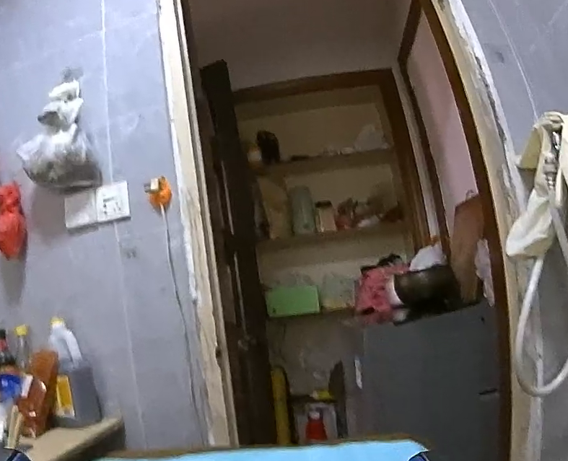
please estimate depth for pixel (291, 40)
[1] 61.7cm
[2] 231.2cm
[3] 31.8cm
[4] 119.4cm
[2] 231.2cm
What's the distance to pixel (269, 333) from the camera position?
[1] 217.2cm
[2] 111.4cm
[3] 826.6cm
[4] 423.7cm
[1] 217.2cm
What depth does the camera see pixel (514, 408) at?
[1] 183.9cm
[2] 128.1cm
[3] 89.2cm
[3] 89.2cm
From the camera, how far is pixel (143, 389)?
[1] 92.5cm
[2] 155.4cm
[1] 92.5cm
